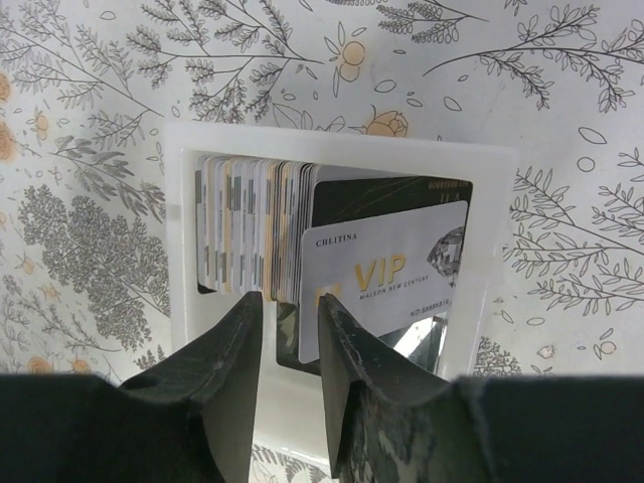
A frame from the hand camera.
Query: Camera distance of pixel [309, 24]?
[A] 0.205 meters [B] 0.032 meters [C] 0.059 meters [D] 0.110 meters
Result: A
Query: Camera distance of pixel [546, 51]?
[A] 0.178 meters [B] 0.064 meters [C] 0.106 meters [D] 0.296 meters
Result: A
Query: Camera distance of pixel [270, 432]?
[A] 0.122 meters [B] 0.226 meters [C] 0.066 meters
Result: B
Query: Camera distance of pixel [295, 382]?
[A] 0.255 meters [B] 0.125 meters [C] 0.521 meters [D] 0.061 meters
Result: A
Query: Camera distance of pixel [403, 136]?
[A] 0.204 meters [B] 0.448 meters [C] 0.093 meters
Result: A
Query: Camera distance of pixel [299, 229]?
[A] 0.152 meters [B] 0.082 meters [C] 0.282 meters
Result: A
